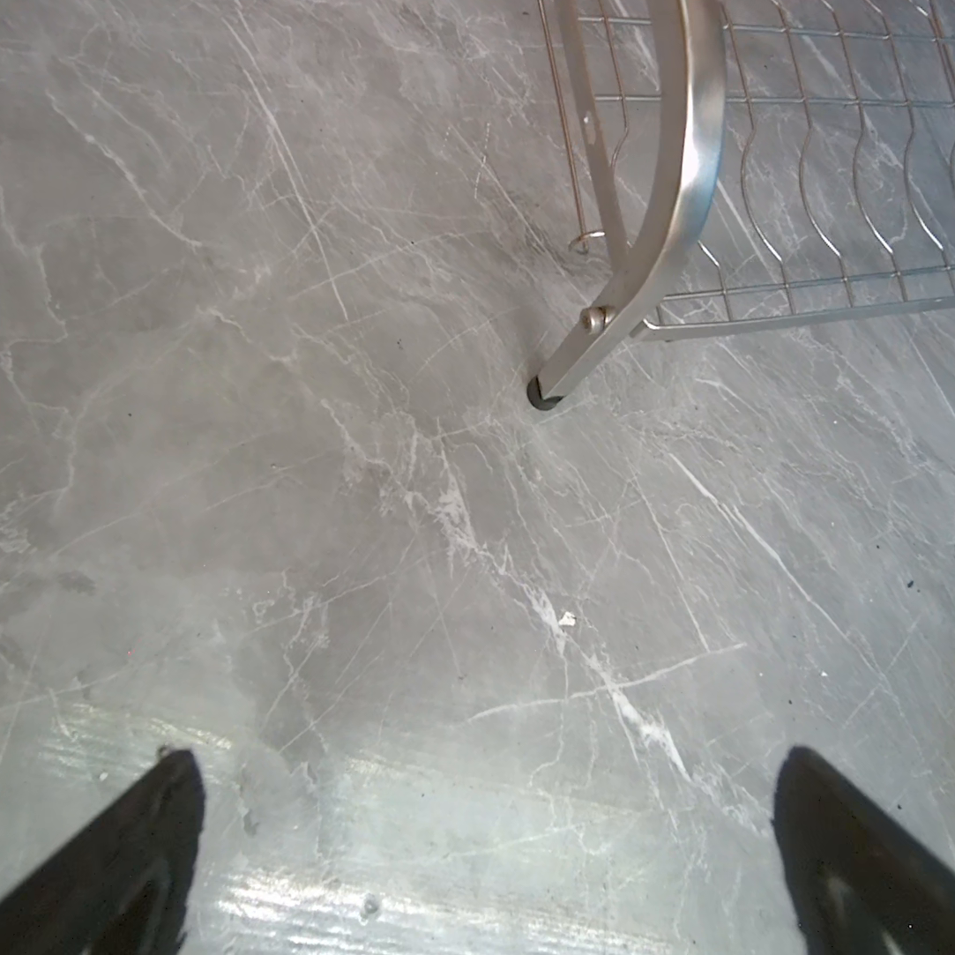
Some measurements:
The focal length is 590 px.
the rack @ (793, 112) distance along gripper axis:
33.9 cm.
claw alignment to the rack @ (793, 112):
18.6 cm to the right and 9.6 cm up.
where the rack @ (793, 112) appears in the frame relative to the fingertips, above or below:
Above.
